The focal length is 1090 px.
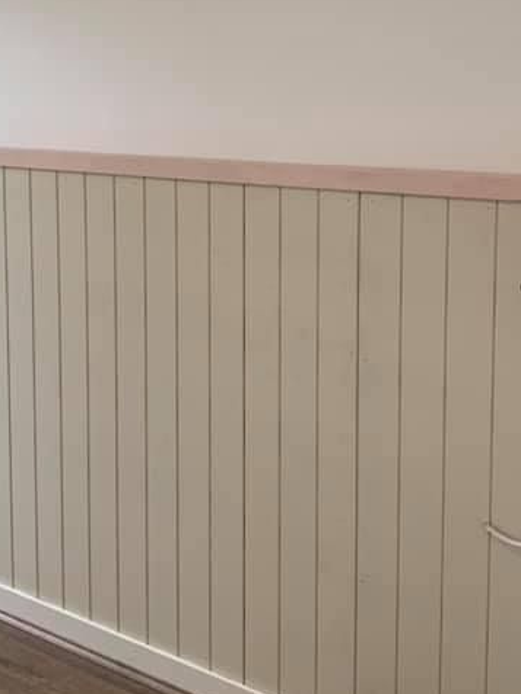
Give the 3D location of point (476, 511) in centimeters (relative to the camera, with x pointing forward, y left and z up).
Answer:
(226, -43, -33)

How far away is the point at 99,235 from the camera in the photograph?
274cm

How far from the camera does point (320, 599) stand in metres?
2.54

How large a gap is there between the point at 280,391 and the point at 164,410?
364 mm

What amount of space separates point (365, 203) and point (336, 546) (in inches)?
30.3

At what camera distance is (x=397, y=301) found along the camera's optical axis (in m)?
2.27

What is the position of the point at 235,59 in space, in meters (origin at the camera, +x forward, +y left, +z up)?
(2.50, 0.06, 0.67)

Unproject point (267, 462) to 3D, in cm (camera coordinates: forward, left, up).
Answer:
(256, -2, -26)

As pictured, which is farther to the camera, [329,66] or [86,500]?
[86,500]

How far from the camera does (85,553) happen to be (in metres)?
2.99

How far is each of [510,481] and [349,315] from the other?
1.54 ft

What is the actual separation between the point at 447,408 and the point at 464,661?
0.53m

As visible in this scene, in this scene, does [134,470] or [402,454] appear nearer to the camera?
[402,454]

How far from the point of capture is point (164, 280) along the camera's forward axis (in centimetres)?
264

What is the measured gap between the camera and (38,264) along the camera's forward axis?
2.90m

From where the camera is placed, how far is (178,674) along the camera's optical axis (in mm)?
2839

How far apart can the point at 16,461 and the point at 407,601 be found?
1234 mm

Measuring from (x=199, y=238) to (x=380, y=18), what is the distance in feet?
2.17

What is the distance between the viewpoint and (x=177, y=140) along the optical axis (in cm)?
264

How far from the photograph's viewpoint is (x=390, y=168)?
2273mm
